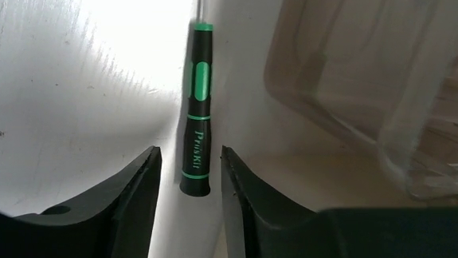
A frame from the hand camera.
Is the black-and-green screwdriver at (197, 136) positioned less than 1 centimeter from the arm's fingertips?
no

